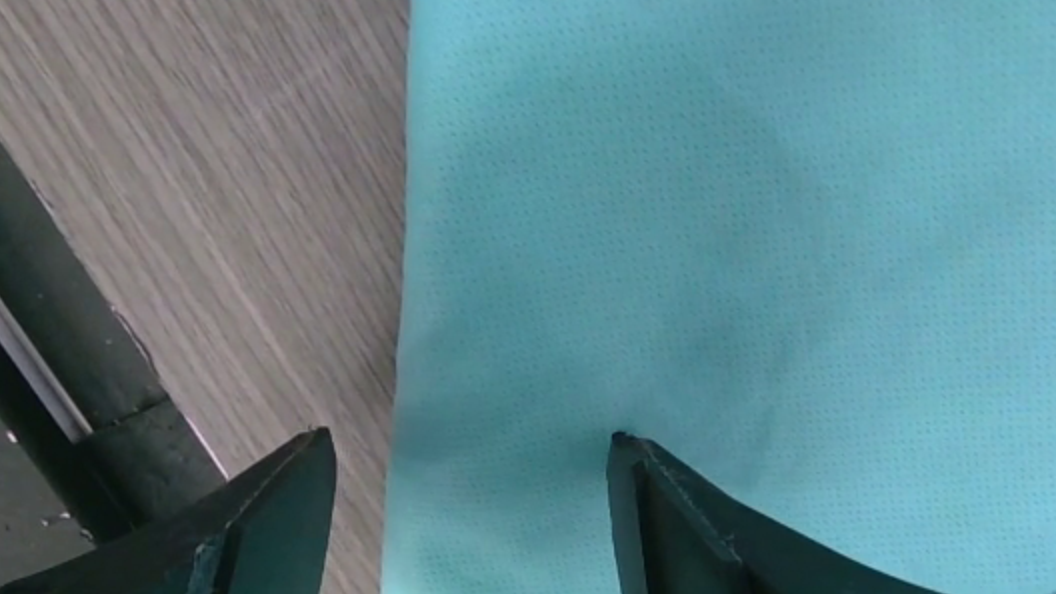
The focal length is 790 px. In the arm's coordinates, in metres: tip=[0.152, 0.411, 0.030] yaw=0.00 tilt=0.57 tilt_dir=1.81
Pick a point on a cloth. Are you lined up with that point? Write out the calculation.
Cloth: at (767, 151)
Spot straight below the gripper: (477, 442)
Gap right in the picture ≈ 0.049 m
Gap up in the picture ≈ 0.056 m
Picture right, in the arm's axes = (cos(yaw), sin(yaw)) = (cos(0.00), sin(0.00)) = (1.000, 0.000)
Picture up, in the arm's axes = (-sin(yaw), cos(yaw)) = (0.000, 1.000)
Move = gap right · picture right + gap up · picture up = 0.049 · (1.000, 0.000) + 0.056 · (0.000, 1.000) = (0.049, 0.056) m
Goal = tip + move = (0.152, 0.411) + (0.049, 0.056) = (0.201, 0.467) m
Distance to move = √(0.049² + 0.056²) = 0.074 m
Lined up (within 0.02 m)? 0.074 ≥ 0.02, so no
